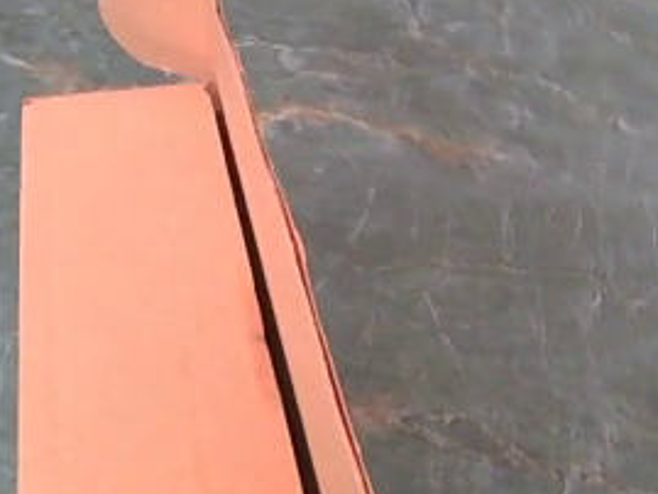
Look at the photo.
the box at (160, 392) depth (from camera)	15 cm.
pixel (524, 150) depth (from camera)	33 cm.
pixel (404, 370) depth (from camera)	29 cm.
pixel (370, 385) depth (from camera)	29 cm.
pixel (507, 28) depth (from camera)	36 cm.
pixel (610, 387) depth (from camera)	28 cm.
